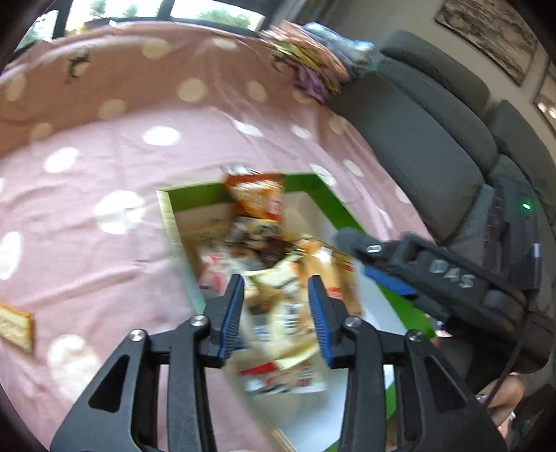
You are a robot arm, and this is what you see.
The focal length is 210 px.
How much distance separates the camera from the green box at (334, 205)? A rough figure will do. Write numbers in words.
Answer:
Twenty-eight centimetres.
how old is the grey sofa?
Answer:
Can't tell the sofa's age from a photo.
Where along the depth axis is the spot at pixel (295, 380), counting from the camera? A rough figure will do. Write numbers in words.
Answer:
Fifteen centimetres.
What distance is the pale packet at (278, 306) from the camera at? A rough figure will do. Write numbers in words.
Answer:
Sixteen centimetres.
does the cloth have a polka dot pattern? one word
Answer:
Yes
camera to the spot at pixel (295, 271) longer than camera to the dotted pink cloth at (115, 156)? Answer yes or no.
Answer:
No.
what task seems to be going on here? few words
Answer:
Putting packets into or taking them out of a bin
